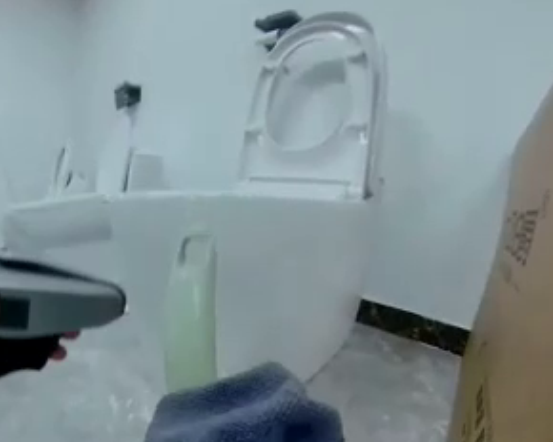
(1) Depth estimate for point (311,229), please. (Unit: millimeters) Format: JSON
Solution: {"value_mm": 497}
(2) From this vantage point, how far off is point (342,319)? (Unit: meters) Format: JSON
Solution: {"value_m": 0.713}
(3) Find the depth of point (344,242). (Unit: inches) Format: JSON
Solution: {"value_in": 24.2}
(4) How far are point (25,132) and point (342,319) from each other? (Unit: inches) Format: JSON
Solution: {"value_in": 107.1}
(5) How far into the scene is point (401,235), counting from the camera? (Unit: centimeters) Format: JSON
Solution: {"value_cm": 91.9}
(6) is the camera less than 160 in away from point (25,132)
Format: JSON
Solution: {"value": true}
